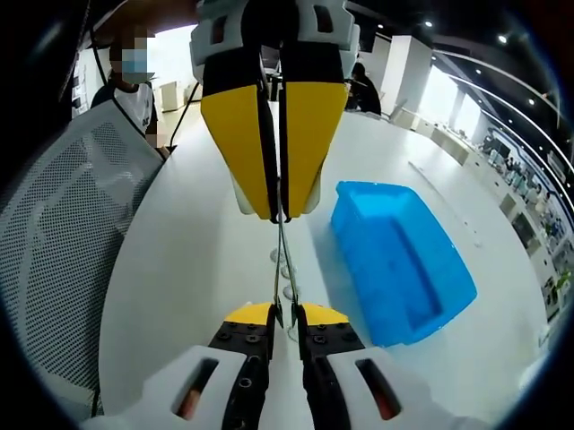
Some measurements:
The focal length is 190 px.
Ranking pixel <175, 201> and pixel <238, 328> by depth, the farther comes out as pixel <175, 201>.
Of pixel <430, 170> and pixel <278, 374>, the one in front from the camera's view is pixel <278, 374>.
The depth of pixel <220, 339> is 6.4 cm.
The camera is separated from pixel <187, 77> by 284.7 cm.
The distance from the camera to pixel <245, 334> is 7.0 cm.
Between pixel <187, 77> and pixel <278, 374>, the distance is 478.4 cm.
